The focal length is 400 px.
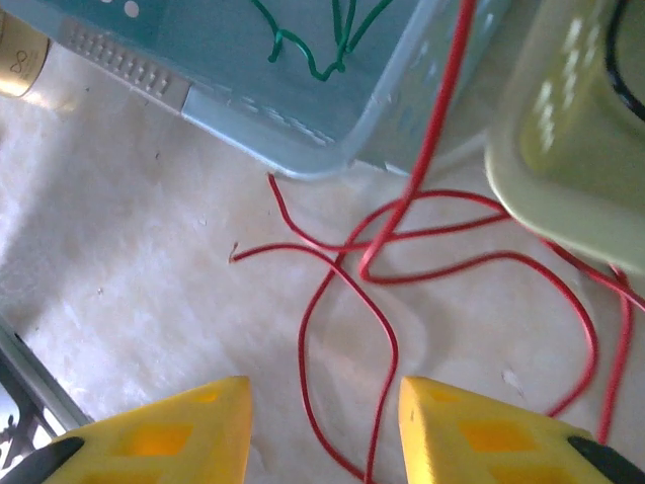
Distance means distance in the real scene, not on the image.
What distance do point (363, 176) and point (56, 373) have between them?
0.28 meters

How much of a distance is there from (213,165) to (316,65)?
82mm

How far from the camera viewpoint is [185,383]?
24.1 cm

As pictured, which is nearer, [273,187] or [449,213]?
[449,213]

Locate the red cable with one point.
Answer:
(348,293)

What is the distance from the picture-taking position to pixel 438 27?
100mm

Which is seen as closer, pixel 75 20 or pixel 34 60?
pixel 75 20

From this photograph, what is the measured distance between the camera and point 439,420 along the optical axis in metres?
0.07

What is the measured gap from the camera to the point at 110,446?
2.44 inches

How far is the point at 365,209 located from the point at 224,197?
0.282 feet

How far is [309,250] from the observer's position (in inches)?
7.93

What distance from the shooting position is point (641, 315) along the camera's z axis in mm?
141

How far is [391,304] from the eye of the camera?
18.4cm

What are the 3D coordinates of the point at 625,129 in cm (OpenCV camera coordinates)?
(10.9, -4.1, 14.2)

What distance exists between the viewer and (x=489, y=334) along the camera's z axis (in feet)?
0.54

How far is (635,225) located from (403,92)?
2.36 inches

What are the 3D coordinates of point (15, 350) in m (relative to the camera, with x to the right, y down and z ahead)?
(-0.256, 0.091, 0.328)

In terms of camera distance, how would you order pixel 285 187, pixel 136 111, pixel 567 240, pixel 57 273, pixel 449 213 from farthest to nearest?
pixel 57 273, pixel 136 111, pixel 285 187, pixel 449 213, pixel 567 240
